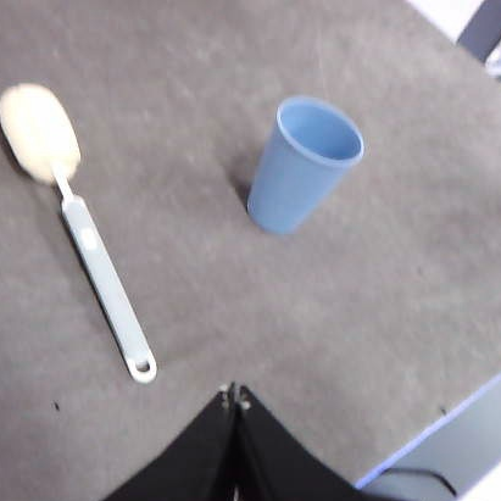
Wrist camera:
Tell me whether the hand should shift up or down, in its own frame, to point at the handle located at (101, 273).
down

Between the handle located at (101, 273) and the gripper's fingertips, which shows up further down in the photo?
the gripper's fingertips

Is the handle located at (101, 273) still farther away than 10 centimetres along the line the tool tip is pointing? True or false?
true

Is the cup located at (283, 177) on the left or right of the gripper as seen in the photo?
right

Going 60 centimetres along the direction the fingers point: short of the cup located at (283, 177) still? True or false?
false

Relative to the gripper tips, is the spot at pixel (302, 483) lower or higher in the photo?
lower

